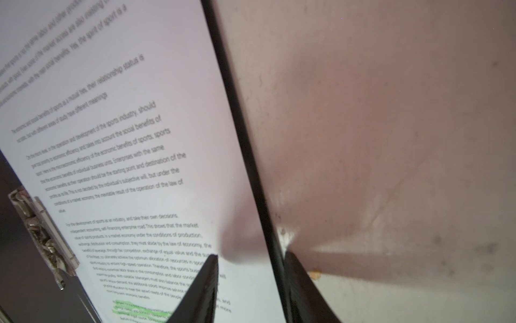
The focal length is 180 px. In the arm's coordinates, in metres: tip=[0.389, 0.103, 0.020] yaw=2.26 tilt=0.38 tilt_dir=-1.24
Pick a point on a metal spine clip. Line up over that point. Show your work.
Metal spine clip: pixel (56, 252)
Going straight down, the gripper lands at: (253, 248)
Error right in the picture ≈ -0.207 m
Error up in the picture ≈ -0.064 m
Picture right, in the arm's axes = (cos(yaw), sin(yaw)) = (cos(2.26), sin(2.26)) = (-0.636, 0.772)
Picture up, in the arm's axes = (-sin(yaw), cos(yaw)) = (-0.772, -0.636)
Move = error right × picture right + error up × picture up = -0.207 × (-0.636, 0.772) + (-0.064) × (-0.772, -0.636) = (0.181, -0.119) m
Goal = tip + move = (0.389, 0.103) + (0.181, -0.119) = (0.570, -0.016) m
Length of the move = √(0.181² + (-0.119)²) = 0.217 m
Lined up already (within 0.02 m)? 0.217 ≥ 0.02, so no
